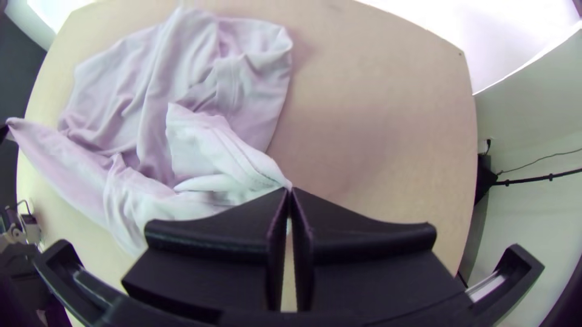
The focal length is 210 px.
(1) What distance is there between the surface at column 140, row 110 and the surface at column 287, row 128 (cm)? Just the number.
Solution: 20
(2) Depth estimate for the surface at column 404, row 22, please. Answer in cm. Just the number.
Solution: 31
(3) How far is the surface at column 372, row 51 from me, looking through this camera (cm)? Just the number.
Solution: 29
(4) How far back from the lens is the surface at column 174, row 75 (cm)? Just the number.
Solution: 22
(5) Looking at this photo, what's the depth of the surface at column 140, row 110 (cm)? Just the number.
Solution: 22
